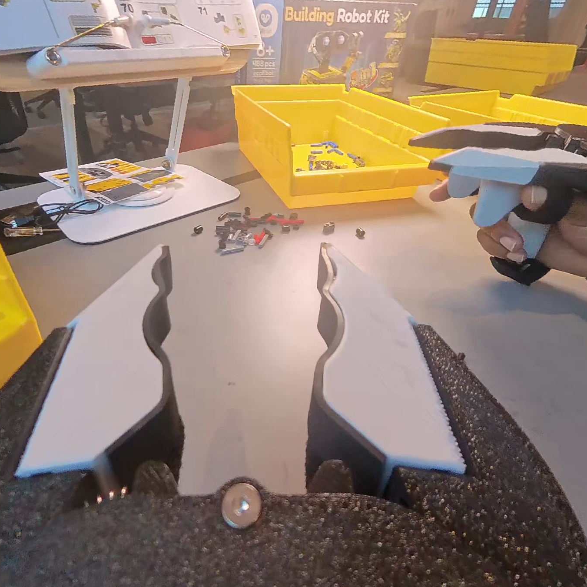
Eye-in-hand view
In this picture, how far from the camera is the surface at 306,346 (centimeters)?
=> Looking through the camera, the surface at 306,346 is about 26.6 cm away.
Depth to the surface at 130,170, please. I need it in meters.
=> From where the picture was taken, the surface at 130,170 is about 0.504 m away.
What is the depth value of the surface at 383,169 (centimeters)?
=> Measured from the camera, the surface at 383,169 is 44.0 cm away.
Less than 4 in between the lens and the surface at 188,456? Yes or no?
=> no
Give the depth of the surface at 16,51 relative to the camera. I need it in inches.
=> The surface at 16,51 appears at a camera distance of 9.5 in.
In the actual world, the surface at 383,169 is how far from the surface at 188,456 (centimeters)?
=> The distance separating the surface at 383,169 and the surface at 188,456 is roughly 38.4 cm.
